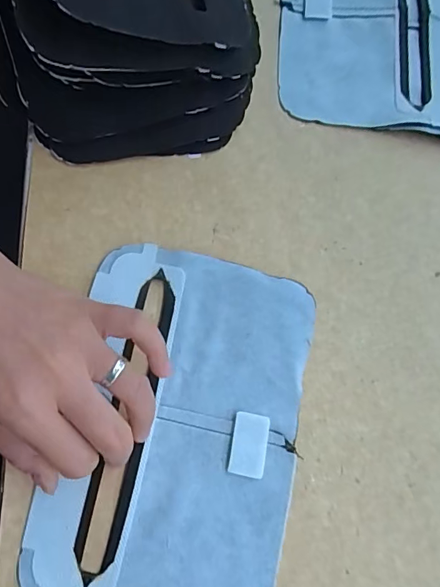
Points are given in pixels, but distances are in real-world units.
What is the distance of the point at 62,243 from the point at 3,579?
18.1cm

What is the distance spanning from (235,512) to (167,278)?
0.13m

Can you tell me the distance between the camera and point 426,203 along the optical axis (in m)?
0.31

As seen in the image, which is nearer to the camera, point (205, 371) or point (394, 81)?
point (205, 371)

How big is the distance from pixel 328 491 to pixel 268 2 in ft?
1.06

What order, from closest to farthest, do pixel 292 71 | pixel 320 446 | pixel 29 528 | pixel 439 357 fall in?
pixel 29 528 < pixel 320 446 < pixel 439 357 < pixel 292 71

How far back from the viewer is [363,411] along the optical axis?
26.2cm

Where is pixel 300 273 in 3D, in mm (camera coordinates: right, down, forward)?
(48, -11, 280)

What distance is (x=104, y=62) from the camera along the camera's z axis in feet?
0.76

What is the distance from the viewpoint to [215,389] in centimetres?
24.8

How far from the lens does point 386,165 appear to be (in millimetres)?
309

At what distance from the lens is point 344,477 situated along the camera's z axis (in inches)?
9.83

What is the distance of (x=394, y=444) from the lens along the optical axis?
10.20 inches

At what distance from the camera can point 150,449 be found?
0.769 ft

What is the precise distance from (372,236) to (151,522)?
215 mm

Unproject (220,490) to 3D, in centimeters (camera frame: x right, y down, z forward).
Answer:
(-0.1, 10.6, 23.5)

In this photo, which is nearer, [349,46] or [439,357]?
[439,357]

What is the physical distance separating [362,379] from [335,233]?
9.1 cm

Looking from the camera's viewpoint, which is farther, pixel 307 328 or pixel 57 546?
pixel 307 328

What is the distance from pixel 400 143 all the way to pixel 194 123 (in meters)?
0.14

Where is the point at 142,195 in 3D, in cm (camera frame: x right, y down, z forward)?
(-5.0, -6.1, 27.6)

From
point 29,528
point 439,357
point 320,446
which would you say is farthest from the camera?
point 439,357

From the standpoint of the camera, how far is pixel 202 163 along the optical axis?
0.954 ft
